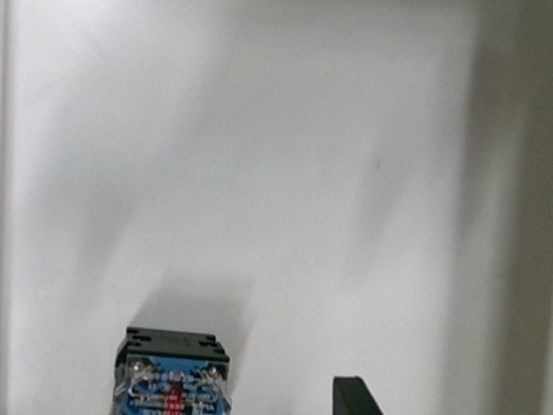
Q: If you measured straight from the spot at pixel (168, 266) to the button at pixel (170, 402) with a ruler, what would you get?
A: 48 millimetres.
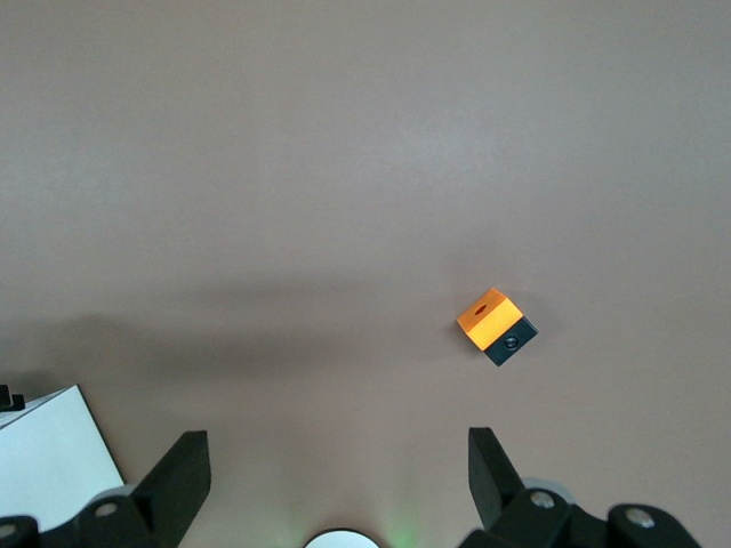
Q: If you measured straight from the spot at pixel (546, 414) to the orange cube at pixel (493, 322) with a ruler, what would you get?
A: 215 millimetres.
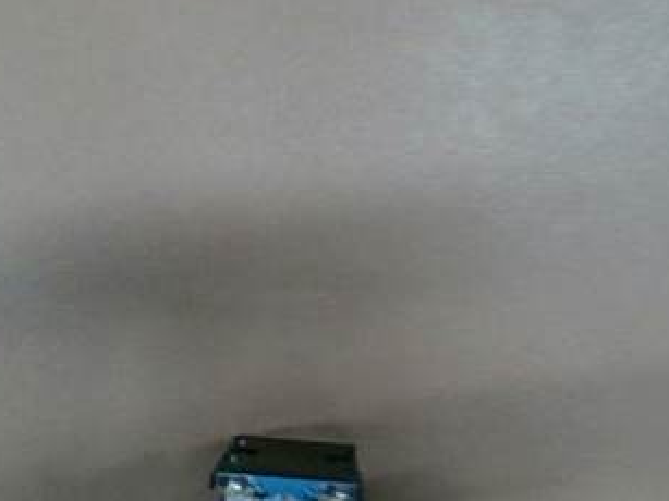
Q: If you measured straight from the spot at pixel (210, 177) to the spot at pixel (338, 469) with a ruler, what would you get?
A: 79 millimetres.
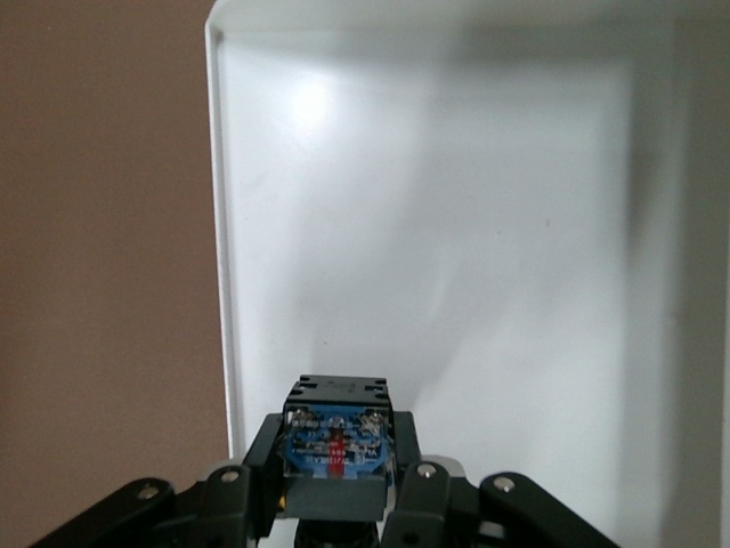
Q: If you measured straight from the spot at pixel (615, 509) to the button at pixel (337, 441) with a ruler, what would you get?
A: 139 millimetres.
